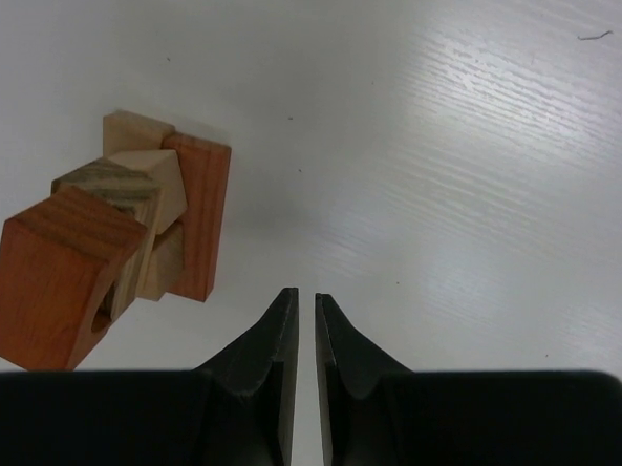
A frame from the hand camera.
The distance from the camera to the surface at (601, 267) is 20.1 cm.
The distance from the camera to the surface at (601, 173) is 18.2 cm.
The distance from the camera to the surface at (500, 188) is 19.2 cm.
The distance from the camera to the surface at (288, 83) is 18.6 cm.
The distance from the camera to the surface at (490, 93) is 17.5 cm.
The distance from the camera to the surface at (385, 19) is 16.9 cm.
